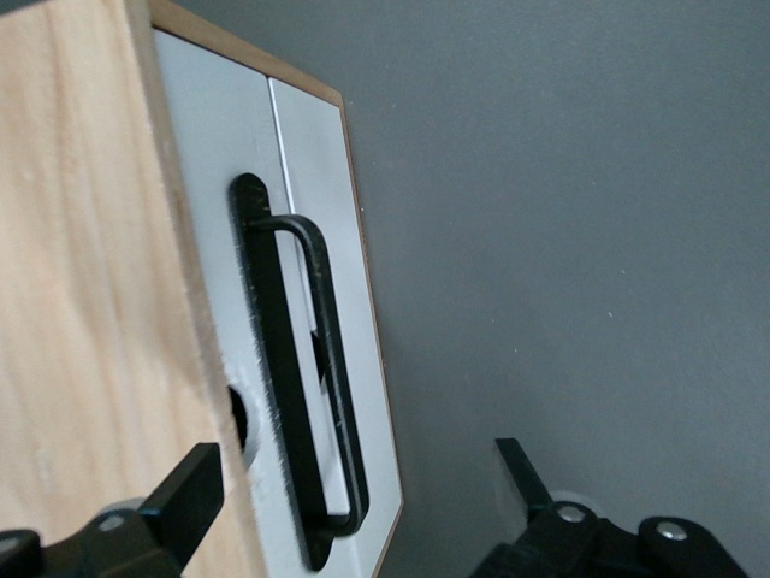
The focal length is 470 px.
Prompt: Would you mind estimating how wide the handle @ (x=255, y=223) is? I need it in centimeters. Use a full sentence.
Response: The handle @ (x=255, y=223) measures 3.6 centimeters across.

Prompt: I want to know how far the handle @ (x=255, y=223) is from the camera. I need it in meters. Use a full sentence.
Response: Relative to the camera, the handle @ (x=255, y=223) sits at a depth of 0.214 meters.

